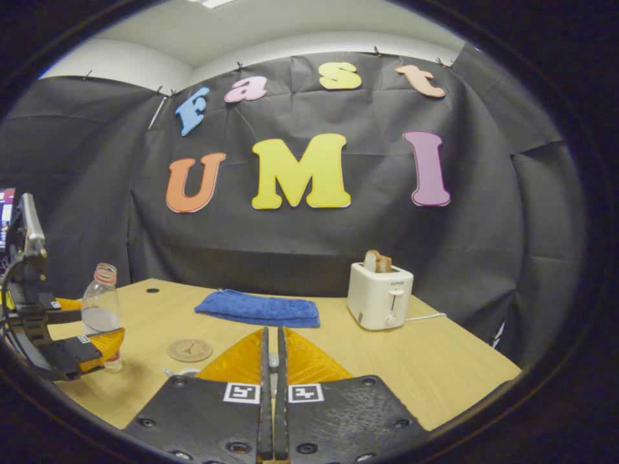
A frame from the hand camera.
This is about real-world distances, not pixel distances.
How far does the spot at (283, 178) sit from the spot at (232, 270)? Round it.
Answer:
43 centimeters
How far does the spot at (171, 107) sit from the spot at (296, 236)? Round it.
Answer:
129 centimeters
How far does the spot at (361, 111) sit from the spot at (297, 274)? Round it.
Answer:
75 centimeters
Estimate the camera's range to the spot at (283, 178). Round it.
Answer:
72 centimeters
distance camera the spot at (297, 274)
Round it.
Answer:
70 centimeters
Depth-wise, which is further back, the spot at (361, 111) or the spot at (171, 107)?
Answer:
The spot at (171, 107)
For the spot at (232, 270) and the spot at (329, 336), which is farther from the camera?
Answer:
The spot at (232, 270)
